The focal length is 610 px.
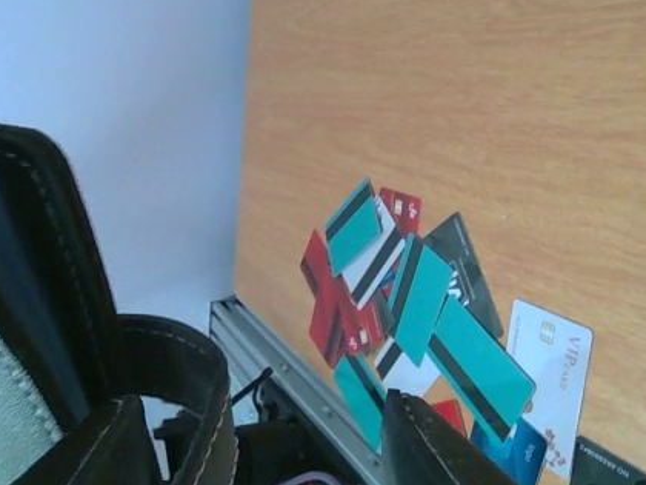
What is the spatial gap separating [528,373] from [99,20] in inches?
24.74

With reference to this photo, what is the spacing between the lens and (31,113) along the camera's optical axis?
0.701 meters

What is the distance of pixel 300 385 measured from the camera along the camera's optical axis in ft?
2.048

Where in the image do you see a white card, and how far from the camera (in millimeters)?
(549, 362), 350 millimeters

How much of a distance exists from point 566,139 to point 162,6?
58.1cm

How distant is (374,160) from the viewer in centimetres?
49.6

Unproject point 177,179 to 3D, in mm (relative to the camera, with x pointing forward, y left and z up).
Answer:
(808, 198, 86)

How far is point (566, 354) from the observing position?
33.9 cm

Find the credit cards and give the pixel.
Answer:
(403, 293)

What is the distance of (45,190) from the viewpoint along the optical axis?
8.1cm

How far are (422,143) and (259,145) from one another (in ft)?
1.022

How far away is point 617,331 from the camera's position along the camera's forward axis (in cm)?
31.2

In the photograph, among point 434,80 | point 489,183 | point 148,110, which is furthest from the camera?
point 148,110

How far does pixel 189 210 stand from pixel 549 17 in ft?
1.916

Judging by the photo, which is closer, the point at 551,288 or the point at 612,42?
the point at 612,42

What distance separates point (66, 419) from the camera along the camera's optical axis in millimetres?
90

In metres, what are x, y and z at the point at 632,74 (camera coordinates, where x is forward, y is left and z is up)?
(0.297, -0.146, 0.080)

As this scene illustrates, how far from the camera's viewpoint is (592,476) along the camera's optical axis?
1.080 feet

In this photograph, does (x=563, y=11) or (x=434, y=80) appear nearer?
(x=563, y=11)
